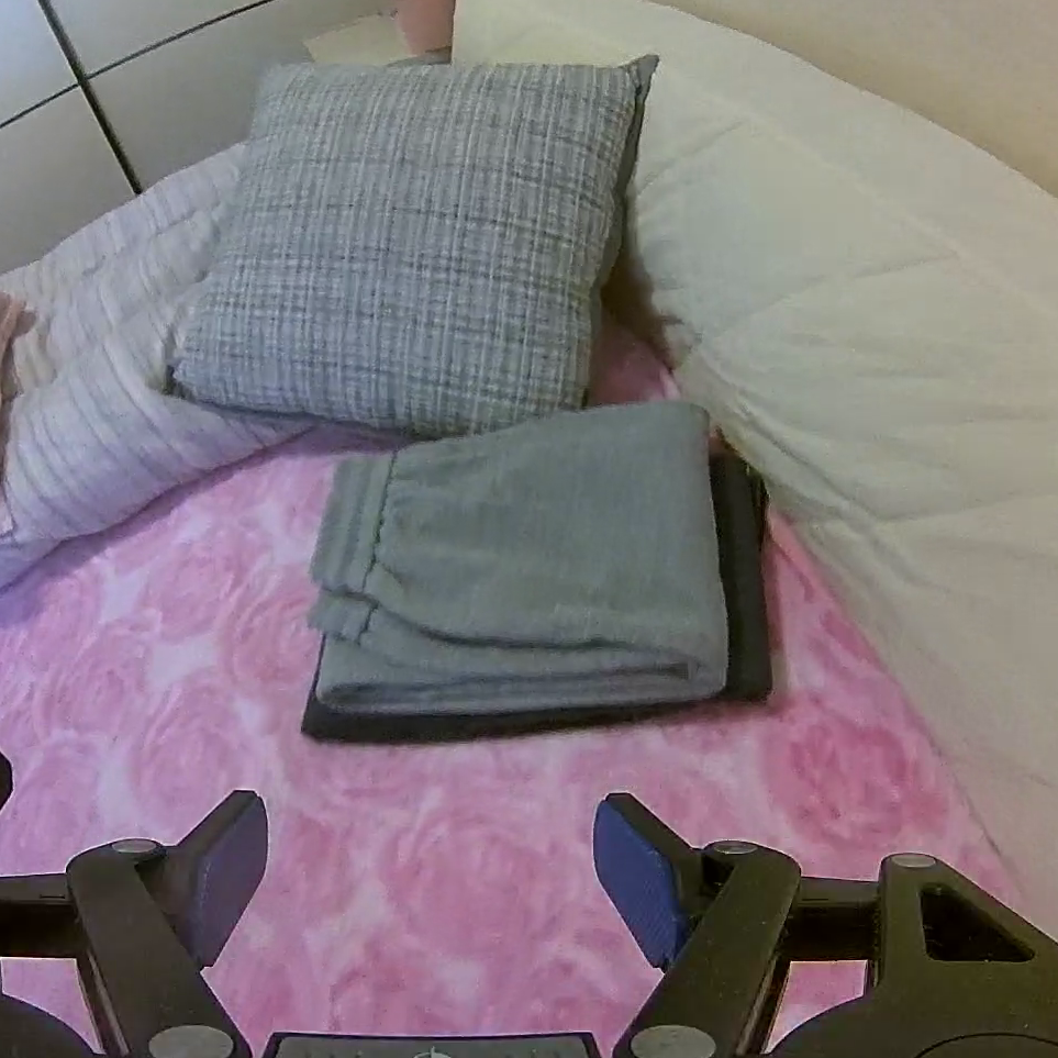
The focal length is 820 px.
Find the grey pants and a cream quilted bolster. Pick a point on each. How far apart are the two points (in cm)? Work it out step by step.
Grey pants: at (519, 558), depth: about 57.1 cm
Cream quilted bolster: at (982, 403), depth: about 38.6 cm
Gap in the image plane: about 27.0 cm
Depth gap = 57.1 - 38.6 = 18.5 cm
Total distance = sqrt(gap in the image plane^2 + depth gap^2) = sqrt(27.0^2 + 18.5^2) = 32.7 cm
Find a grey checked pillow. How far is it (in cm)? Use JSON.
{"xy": [423, 249], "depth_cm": 66.2}
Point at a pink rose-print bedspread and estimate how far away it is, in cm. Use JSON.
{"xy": [103, 689], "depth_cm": 71.1}
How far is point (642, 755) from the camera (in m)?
0.528
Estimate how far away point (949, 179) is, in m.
0.403
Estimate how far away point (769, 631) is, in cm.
54.9
